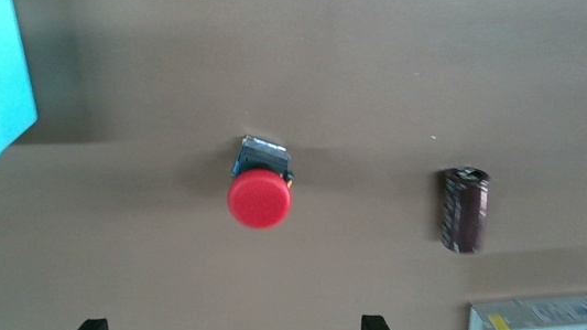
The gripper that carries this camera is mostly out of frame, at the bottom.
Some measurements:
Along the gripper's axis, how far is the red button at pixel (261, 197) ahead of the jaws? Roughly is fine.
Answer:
Roughly 4 in ahead of the tips.
